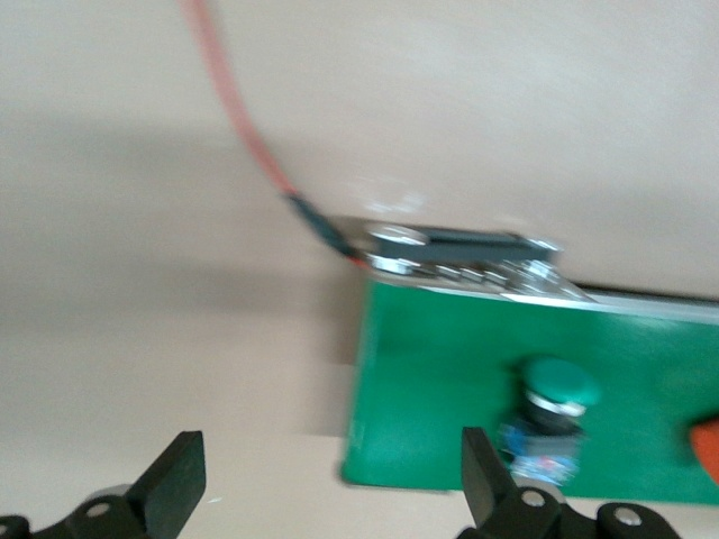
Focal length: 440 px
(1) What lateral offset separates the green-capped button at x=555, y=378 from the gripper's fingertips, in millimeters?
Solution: 129 millimeters to the right.
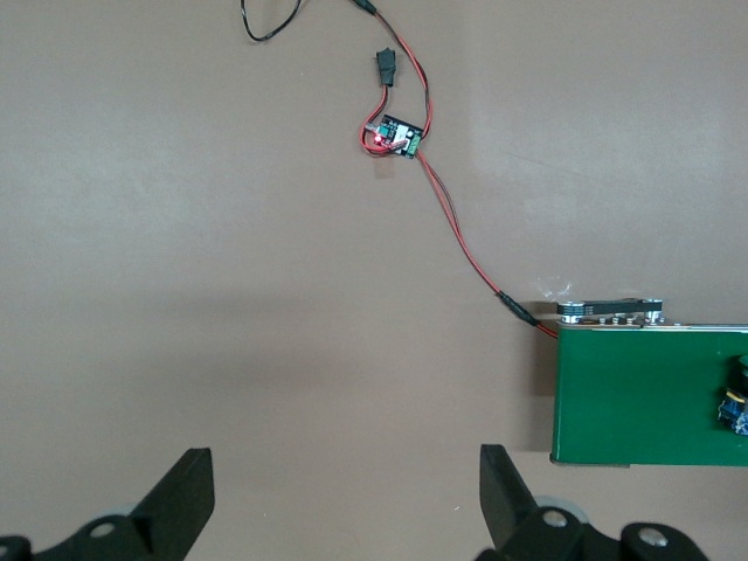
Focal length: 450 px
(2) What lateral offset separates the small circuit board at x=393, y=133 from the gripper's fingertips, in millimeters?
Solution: 27 millimeters to the right.
